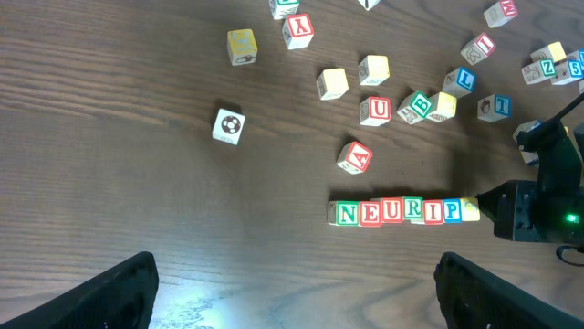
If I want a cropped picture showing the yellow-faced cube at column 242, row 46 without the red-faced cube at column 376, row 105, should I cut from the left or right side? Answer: right
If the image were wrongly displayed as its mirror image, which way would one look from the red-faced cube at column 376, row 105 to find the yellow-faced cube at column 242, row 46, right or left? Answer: right
